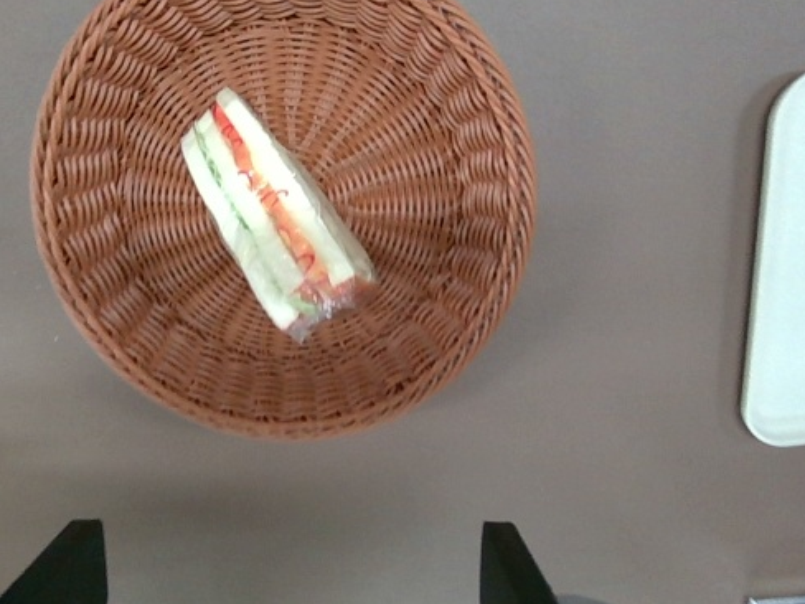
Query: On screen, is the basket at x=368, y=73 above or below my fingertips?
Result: above
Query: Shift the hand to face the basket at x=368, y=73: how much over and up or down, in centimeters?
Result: 2.7 centimeters to the right, 16.5 centimeters up
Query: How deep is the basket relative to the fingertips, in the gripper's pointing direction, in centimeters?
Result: 25.1 centimeters
